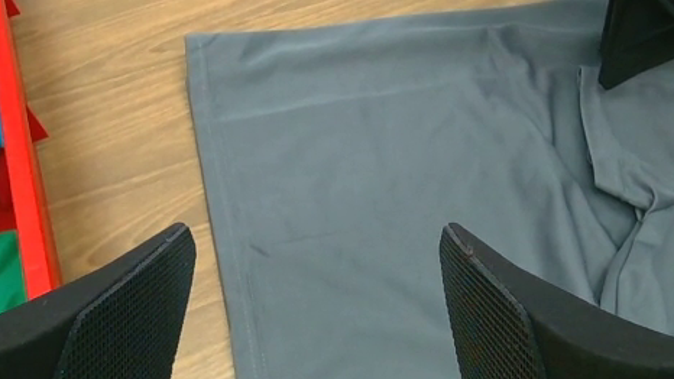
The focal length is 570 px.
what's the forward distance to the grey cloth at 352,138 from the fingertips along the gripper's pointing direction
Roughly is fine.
22 centimeters
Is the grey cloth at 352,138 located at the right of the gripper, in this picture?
Yes
